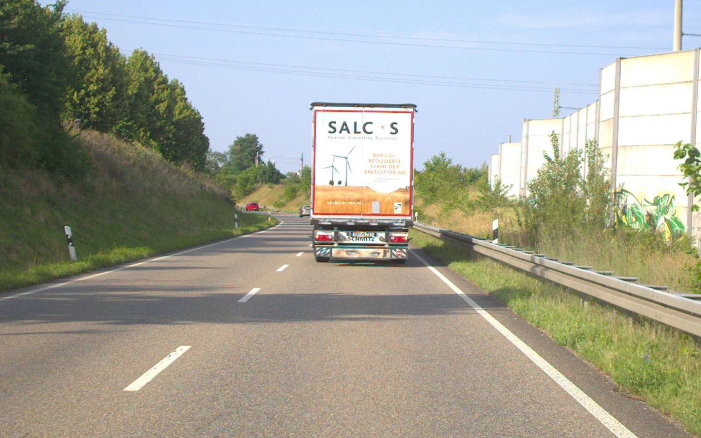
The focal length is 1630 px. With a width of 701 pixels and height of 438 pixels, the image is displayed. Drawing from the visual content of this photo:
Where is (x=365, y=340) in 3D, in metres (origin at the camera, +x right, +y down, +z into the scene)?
(0.17, 1.36, 18.43)

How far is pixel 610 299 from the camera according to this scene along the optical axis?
21542 millimetres

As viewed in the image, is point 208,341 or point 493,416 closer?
point 493,416

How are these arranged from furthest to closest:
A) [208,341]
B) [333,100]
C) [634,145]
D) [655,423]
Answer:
[634,145], [333,100], [208,341], [655,423]

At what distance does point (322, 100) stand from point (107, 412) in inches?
1104

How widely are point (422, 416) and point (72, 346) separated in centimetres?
635

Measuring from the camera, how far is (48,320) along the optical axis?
2063cm

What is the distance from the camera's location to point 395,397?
12.9m

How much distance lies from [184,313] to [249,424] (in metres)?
11.1

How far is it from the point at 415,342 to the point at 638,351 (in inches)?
120

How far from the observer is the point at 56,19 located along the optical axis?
64509mm

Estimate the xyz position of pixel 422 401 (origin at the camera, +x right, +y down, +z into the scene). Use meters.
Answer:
(0.56, 1.41, 12.72)

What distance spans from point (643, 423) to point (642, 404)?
1.27m

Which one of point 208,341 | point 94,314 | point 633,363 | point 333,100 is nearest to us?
point 633,363

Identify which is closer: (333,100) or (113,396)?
(113,396)

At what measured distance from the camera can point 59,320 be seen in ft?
67.9

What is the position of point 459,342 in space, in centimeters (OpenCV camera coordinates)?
(122, 137, 1814)

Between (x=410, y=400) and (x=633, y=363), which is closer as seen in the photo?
(x=410, y=400)

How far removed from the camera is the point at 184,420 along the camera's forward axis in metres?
11.5

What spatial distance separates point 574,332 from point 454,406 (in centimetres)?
605

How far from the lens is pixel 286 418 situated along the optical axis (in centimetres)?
1163

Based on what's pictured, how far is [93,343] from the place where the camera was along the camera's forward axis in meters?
17.7

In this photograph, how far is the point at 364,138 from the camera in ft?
130
